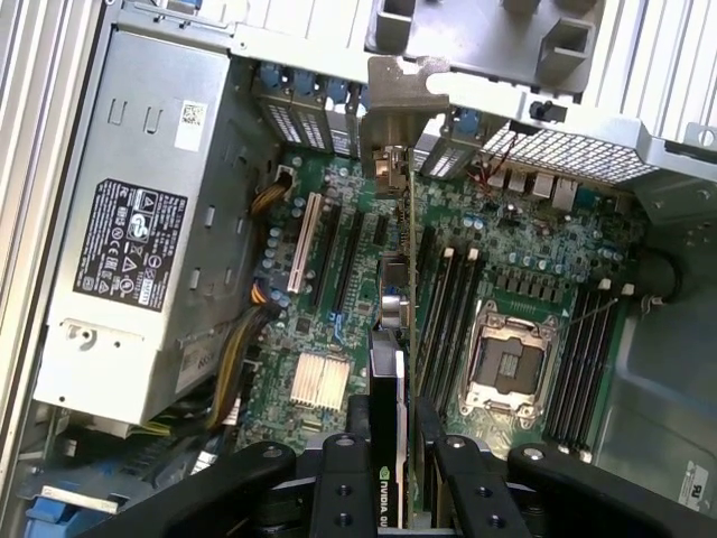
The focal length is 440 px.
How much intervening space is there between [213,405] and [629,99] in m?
0.442

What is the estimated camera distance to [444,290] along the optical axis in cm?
37.9

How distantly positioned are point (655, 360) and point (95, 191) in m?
0.406

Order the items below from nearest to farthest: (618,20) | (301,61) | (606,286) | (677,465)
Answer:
1. (301,61)
2. (677,465)
3. (606,286)
4. (618,20)

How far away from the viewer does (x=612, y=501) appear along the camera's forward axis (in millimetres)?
89

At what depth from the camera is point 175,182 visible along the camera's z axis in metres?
0.239

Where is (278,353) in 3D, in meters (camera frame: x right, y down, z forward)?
(-0.070, 0.070, 0.386)

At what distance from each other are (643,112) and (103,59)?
17.05 inches

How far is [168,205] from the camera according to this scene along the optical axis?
0.239 metres

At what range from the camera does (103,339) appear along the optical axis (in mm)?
243

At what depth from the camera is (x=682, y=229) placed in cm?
32.2

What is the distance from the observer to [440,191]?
0.382m

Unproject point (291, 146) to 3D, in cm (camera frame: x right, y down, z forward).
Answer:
(-5.8, -10.9, 37.9)

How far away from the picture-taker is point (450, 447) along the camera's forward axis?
117 mm

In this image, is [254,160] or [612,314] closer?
[254,160]

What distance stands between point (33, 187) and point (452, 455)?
417 mm

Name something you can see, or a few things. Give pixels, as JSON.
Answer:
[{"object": "gpu", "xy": [392, 336]}]

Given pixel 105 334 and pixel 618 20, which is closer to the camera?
pixel 105 334
